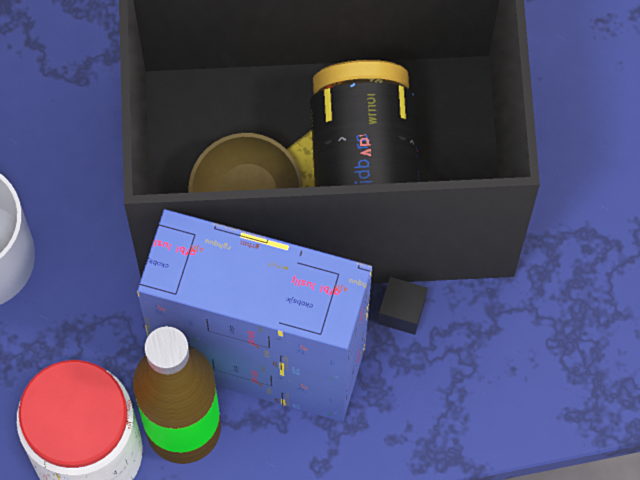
- the jar @ (363,125) distance from lens: 1.8 m
- d(the cube @ (402,305), the surface at (325,339)): 0.2 m
- the cube @ (402,305) z-depth: 1.8 m
- the surface at (400,273) camera range: 1.9 m
- depth reading for the box @ (260,311): 1.6 m
- the surface at (373,290) distance from viewpoint: 1.9 m
